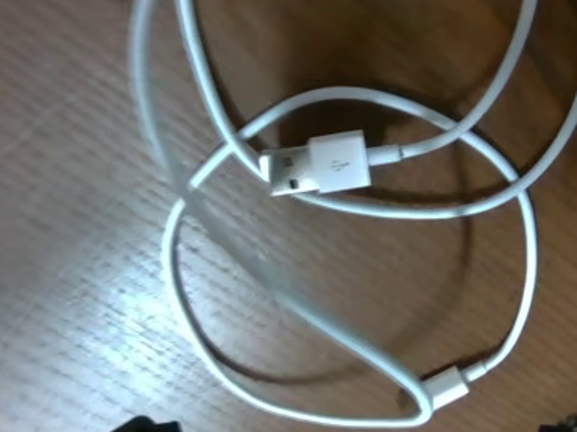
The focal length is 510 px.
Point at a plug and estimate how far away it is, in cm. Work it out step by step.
Location: (320, 167)
Opposite edges: (263, 174), (366, 157)
Apparent size = √((366 − 263)² + (174 − 157)²) = 104 px
Physical size ≈ 2.7 cm
Depth = focal length × physical size / apparent size = 510 × 2.7 / 104 = 13.2 cm
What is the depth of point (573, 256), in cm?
15.6
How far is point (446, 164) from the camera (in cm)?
14.0
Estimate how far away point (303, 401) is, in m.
0.17
